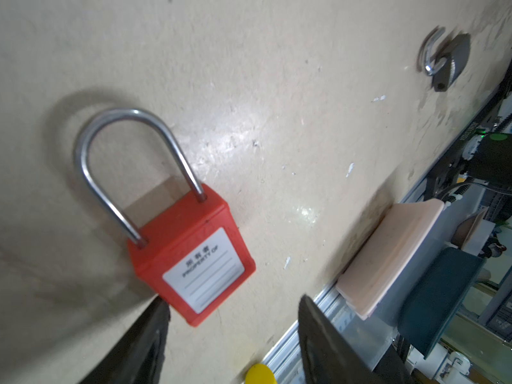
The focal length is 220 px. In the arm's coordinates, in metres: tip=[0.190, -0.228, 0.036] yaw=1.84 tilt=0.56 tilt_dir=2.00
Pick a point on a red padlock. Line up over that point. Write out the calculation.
Red padlock: pixel (195, 262)
Where the gripper would land: (224, 298)
Gap right in the image: about -0.013 m
Gap up in the image: about 0.025 m
Image right, in the arm's axes = (cos(yaw), sin(yaw)) = (cos(1.84), sin(1.84)) = (-0.266, 0.964)
Image up, in the arm's axes = (-sin(yaw), cos(yaw)) = (-0.964, -0.266)
Move = gap right * image right + gap up * image up = -0.013 * (-0.266, 0.964) + 0.025 * (-0.964, -0.266) = (-0.021, -0.019) m
Target = tip + move = (0.190, -0.228) + (-0.021, -0.019) = (0.169, -0.247) m
Length of the move = sqrt((-0.021)^2 + (-0.019)^2) = 0.028 m
Lined up before the move (within 0.02 m)? 0.028 >= 0.02, so no
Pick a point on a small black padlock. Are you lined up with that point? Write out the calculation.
Small black padlock: pixel (448, 60)
Where the gripper would land: (224, 298)
Gap right in the image: about 0.216 m
Gap up in the image: about 0.104 m
Image right, in the arm's axes = (cos(yaw), sin(yaw)) = (cos(1.84), sin(1.84)) = (-0.266, 0.964)
Image up, in the arm's axes = (-sin(yaw), cos(yaw)) = (-0.964, -0.266)
Move = gap right * image right + gap up * image up = 0.216 * (-0.266, 0.964) + 0.104 * (-0.964, -0.266) = (-0.158, 0.181) m
Target = tip + move = (0.190, -0.228) + (-0.158, 0.181) = (0.032, -0.047) m
Length of the move = sqrt((-0.158)^2 + 0.181^2) = 0.240 m
Lined up (within 0.02 m)? 0.240 >= 0.02, so no
